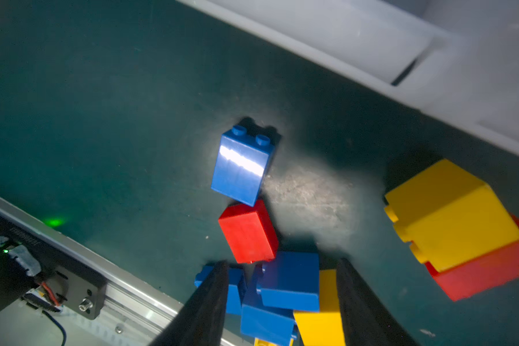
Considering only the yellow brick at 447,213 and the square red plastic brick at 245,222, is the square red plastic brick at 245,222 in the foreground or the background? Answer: the background
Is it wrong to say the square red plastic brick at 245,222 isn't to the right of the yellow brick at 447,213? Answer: no
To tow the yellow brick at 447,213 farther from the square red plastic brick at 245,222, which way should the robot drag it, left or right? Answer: right
